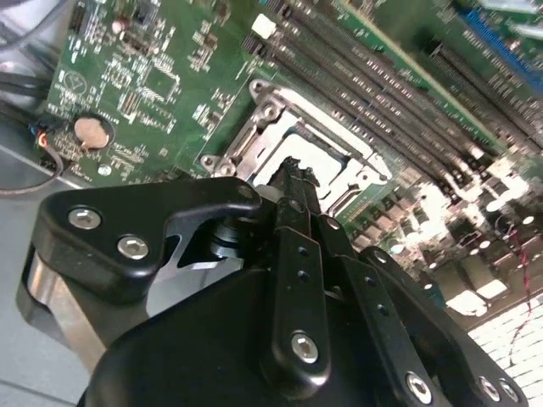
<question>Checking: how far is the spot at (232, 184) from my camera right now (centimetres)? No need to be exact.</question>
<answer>approximately 11 centimetres</answer>
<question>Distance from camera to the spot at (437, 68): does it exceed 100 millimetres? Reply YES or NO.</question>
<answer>YES</answer>
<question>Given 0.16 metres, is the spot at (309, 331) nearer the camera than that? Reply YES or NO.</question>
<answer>YES</answer>
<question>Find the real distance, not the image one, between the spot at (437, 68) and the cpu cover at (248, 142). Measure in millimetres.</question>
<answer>approximately 107 millimetres</answer>
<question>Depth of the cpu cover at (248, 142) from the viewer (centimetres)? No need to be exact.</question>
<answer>approximately 19 centimetres</answer>
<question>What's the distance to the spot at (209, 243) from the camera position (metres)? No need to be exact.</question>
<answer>approximately 0.11 metres</answer>
